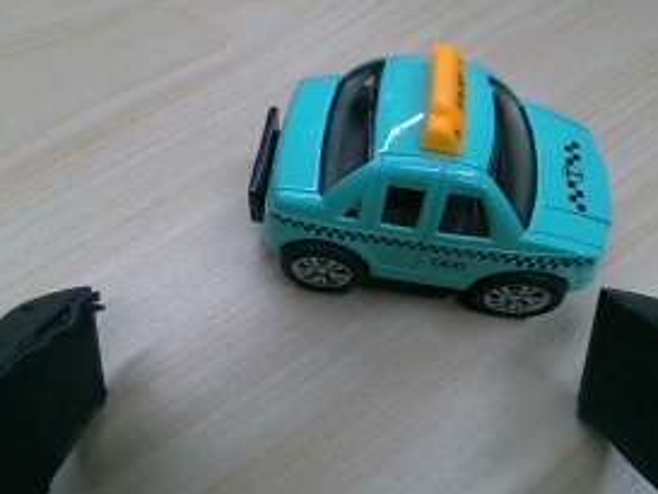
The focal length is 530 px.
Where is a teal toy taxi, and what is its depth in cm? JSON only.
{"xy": [435, 186], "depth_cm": 8.7}
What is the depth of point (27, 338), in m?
0.070
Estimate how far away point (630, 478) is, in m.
0.093
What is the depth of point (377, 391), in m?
0.100
